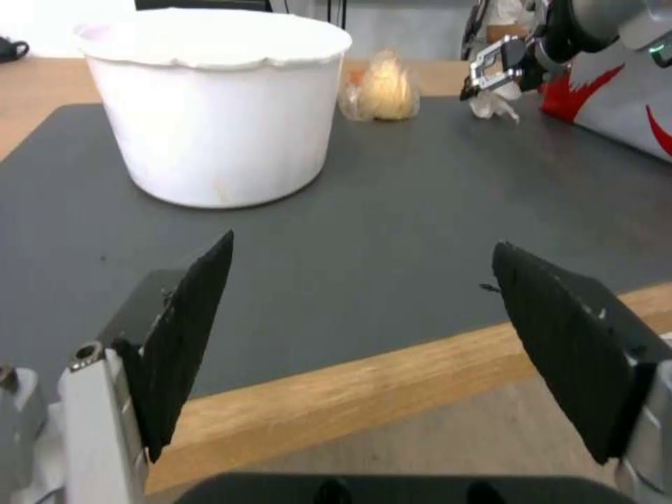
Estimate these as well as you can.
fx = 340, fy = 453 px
The depth of the dark mat at (392, 204) is 30 centimetres.
The distance from the camera to the spot at (36, 276) is 20 centimetres.
Looking through the camera, the spot at (481, 150) is about 40 centimetres away.
Compared with the spot at (55, 106), the spot at (418, 67) is farther from the lens by 32 centimetres.
